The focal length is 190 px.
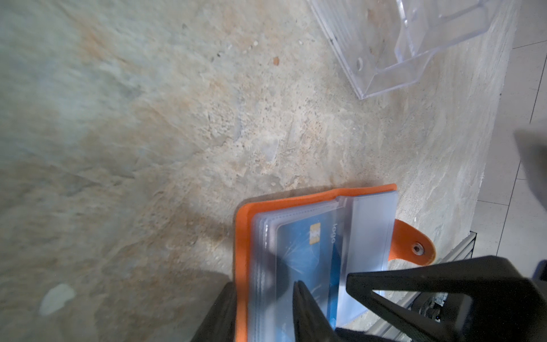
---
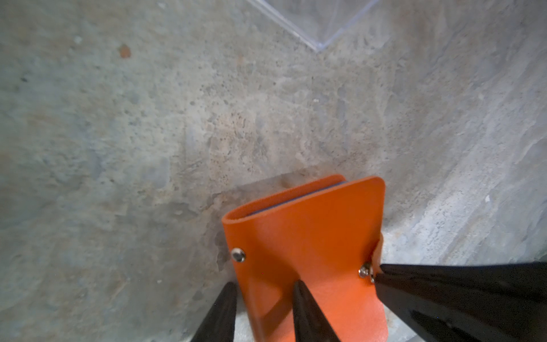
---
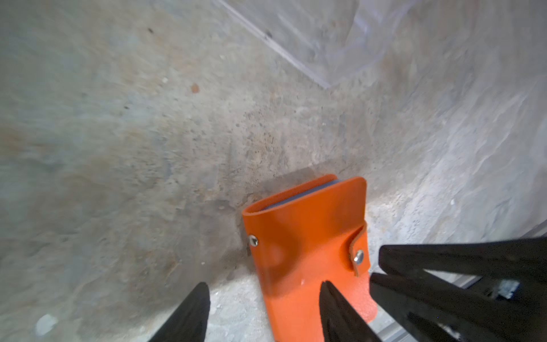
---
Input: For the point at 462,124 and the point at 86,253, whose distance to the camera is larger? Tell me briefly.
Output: The point at 462,124 lies farther out.
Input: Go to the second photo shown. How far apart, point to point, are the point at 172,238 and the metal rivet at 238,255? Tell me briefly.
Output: Somewhere around 2.9 centimetres.
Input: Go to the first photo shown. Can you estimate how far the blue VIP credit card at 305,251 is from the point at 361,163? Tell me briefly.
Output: About 8.1 centimetres.
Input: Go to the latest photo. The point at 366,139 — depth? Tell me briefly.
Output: It's about 13.2 centimetres away.
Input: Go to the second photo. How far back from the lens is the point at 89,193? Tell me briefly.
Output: Looks like 6.9 centimetres.
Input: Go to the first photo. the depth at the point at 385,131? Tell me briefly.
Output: Looks like 16.2 centimetres.
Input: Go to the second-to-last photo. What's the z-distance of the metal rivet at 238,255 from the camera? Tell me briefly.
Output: Looks like 8.1 centimetres.
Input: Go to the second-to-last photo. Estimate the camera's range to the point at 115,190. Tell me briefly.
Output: The camera is 7.1 centimetres from the point at 115,190.
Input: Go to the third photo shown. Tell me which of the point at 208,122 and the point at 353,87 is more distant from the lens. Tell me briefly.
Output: The point at 353,87, it's more distant.
